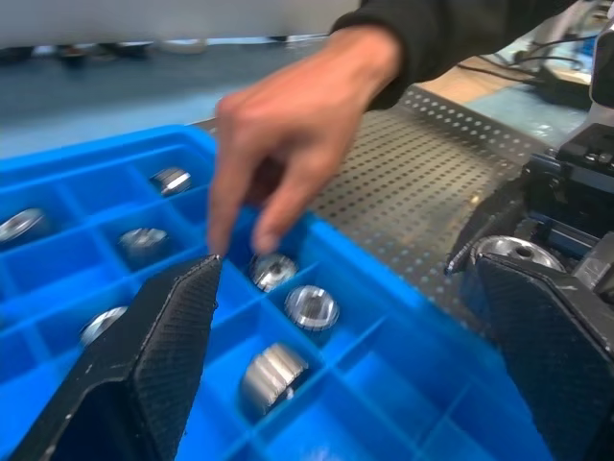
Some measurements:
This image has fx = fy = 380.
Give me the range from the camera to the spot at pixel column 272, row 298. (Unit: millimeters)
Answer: 230
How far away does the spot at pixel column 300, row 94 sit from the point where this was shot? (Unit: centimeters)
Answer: 21.2
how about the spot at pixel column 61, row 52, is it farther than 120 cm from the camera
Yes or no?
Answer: No
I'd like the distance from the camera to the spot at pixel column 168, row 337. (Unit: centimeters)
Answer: 7.0
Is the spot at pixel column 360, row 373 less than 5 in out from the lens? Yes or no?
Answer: No
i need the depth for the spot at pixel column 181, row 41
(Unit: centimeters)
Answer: 62.7
